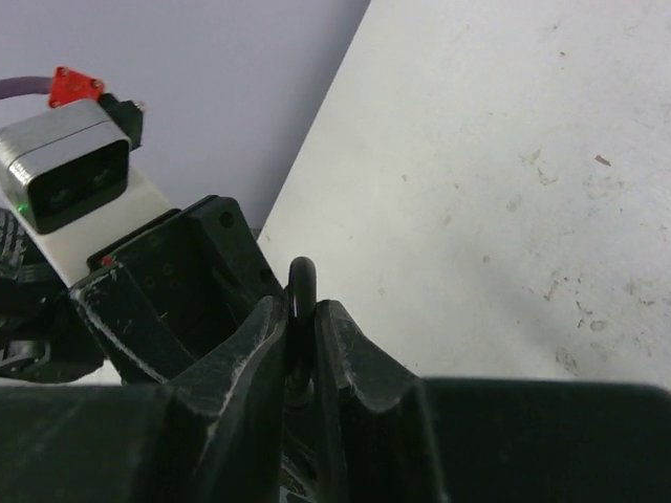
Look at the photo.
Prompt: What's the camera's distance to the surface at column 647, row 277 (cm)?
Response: 28.9cm

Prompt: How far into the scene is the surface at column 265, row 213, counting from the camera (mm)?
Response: 769mm

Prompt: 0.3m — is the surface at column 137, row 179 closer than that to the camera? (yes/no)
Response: yes

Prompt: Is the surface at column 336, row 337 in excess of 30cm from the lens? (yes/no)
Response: no

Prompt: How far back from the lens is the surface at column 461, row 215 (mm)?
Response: 412mm

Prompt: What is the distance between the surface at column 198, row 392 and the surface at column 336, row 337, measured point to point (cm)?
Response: 3.8cm

